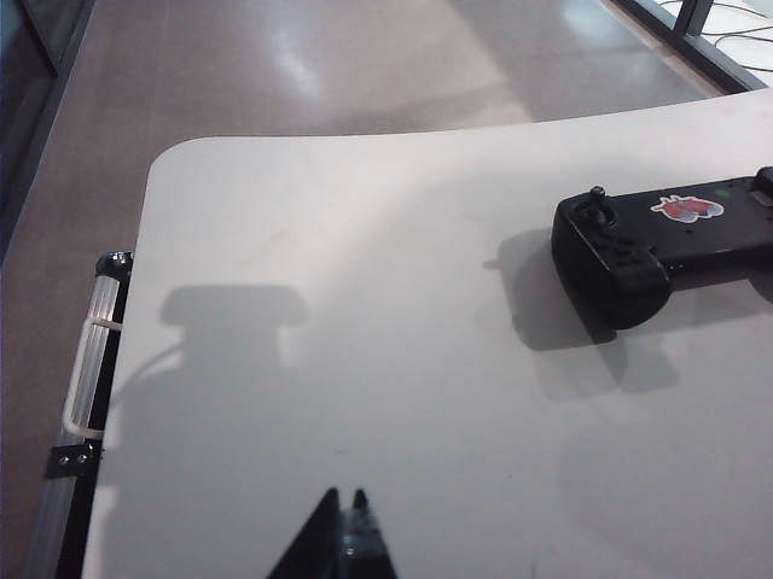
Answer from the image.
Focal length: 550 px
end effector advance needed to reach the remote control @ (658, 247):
275 mm
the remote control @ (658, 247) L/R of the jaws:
right
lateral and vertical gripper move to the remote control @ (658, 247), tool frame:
183 mm right and 75 mm down
